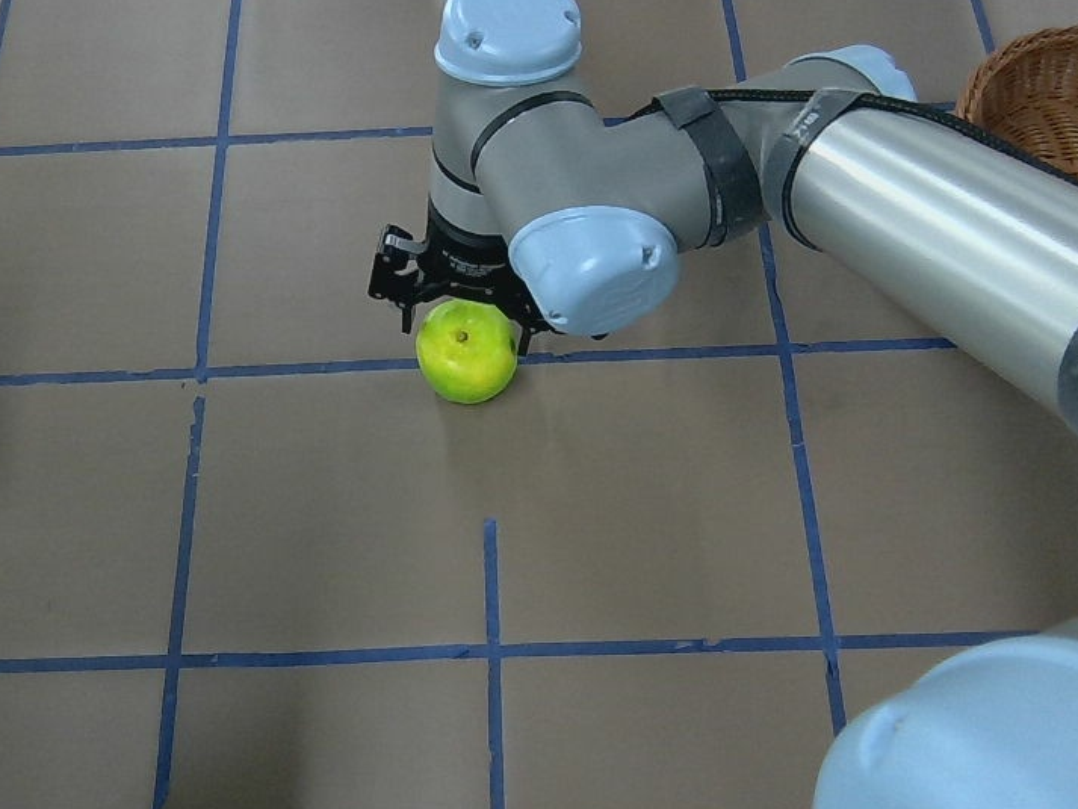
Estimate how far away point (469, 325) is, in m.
0.823
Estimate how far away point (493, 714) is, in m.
0.767
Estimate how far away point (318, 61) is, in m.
1.030
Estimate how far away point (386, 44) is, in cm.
103.3
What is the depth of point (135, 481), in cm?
86.0
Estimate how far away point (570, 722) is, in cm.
76.4
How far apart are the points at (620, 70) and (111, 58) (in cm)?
49.9
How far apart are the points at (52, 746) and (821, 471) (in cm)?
61.8
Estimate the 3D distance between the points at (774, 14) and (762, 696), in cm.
64.1
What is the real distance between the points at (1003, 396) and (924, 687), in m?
0.691
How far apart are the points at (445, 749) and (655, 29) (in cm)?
68.7
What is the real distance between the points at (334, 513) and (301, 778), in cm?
19.7
